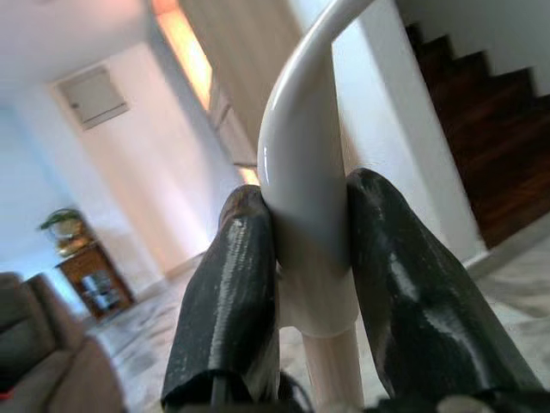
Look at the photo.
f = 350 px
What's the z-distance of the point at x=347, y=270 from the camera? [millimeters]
89
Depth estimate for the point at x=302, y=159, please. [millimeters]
76
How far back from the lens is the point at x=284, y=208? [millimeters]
81
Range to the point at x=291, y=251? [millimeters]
85
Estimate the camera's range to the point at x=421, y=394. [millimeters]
89
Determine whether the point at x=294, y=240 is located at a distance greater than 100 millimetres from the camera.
nope
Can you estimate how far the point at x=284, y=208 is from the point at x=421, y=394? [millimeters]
60
